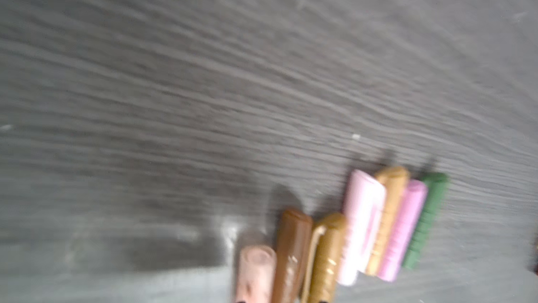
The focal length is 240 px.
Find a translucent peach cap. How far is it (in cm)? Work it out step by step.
Position in the image: (253, 284)
Edges: (235, 287), (271, 292)
Apparent span = √((271 − 235)² + (292 − 287)²) = 36 px
Actual span ≈ 1.6 cm
Distance = focal length × actual span ÷ apparent span = 240 × 1.6 ÷ 36 = 10.7 cm
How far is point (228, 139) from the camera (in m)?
0.088
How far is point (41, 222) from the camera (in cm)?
7.3
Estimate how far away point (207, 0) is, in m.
0.071
